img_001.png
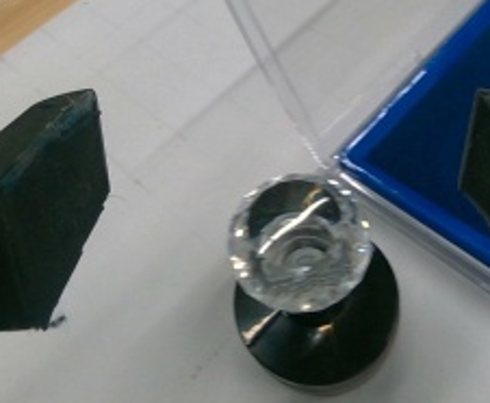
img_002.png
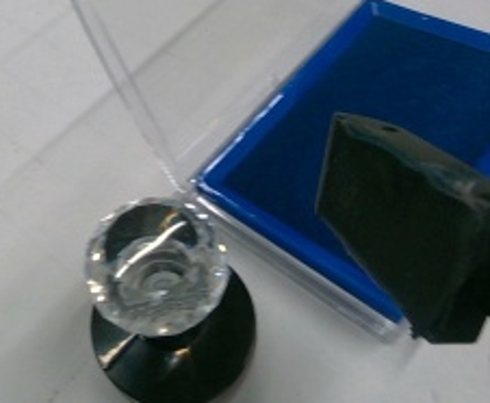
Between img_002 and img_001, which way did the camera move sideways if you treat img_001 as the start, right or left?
right
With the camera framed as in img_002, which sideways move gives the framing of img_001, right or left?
left
